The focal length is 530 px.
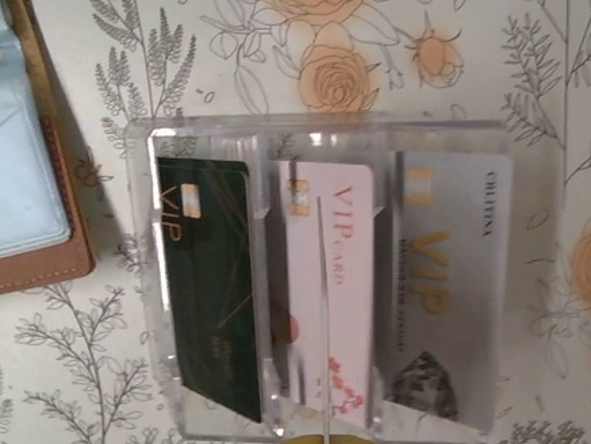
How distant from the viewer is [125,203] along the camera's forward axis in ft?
0.67

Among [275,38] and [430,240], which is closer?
[430,240]

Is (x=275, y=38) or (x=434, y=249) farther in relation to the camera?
(x=275, y=38)

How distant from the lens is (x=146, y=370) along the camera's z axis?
219mm

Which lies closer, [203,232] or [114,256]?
[203,232]

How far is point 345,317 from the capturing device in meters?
0.16

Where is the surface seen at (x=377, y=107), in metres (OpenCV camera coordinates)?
(0.031, -0.043, 0.201)

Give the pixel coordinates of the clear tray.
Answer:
(315,133)

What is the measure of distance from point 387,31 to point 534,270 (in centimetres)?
11.4

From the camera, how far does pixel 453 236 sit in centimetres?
15.3

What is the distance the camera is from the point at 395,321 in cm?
17.0

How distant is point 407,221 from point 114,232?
0.11m

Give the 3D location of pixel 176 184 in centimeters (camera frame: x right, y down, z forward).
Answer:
(-4.0, -1.2, 18.2)

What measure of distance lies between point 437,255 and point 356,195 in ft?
0.10

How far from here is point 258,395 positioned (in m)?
0.17

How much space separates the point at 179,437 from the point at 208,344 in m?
0.07

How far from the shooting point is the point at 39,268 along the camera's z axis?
19.1 centimetres

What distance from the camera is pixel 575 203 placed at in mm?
212
